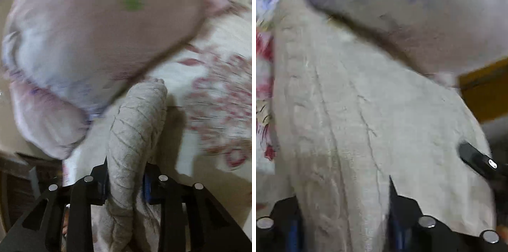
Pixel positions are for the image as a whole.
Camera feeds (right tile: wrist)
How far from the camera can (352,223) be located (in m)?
0.085

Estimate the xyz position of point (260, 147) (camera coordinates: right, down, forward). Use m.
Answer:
(-0.068, 0.012, 0.132)

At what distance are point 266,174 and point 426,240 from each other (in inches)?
3.78

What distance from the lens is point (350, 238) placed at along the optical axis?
0.084m

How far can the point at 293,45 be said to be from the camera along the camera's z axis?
0.114 meters

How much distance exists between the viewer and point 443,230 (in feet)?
0.252

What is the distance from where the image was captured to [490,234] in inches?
2.86

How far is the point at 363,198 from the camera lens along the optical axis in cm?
9.1

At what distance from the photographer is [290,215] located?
80 millimetres

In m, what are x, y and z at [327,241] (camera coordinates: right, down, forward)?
(-0.018, 0.040, 0.082)

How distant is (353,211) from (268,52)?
0.126m

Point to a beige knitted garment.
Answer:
(348, 124)

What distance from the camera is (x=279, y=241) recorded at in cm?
6.9

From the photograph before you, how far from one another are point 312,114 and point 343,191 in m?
0.033
